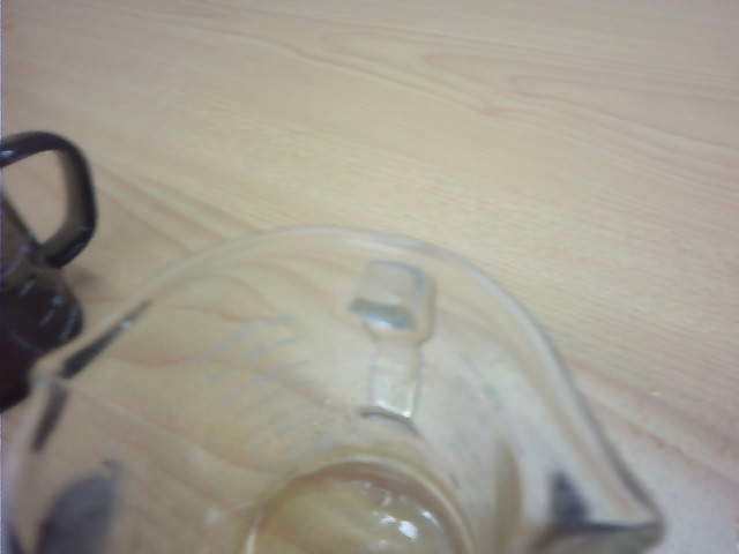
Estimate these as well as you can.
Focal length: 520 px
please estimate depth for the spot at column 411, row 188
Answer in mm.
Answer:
191 mm or so.
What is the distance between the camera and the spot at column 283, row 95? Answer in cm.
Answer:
It's about 25.4 cm away.
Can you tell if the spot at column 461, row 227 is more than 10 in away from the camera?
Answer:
No.
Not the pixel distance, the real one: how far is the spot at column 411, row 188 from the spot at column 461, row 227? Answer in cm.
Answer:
Around 2.8 cm.
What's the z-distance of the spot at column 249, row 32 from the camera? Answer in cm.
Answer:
Roughly 31.8 cm from the viewpoint.
